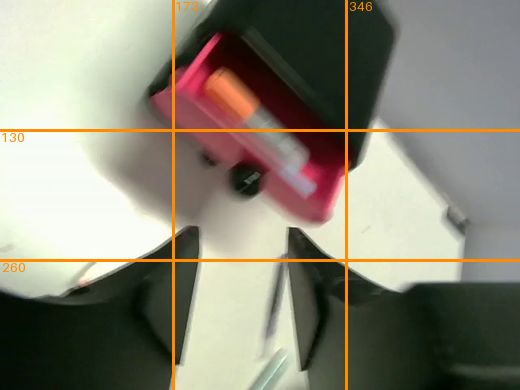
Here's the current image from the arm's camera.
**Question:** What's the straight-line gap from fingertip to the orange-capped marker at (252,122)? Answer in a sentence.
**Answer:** Distance from the claw tips to the orange-capped marker at (252,122) is estimated at 149 millimetres.

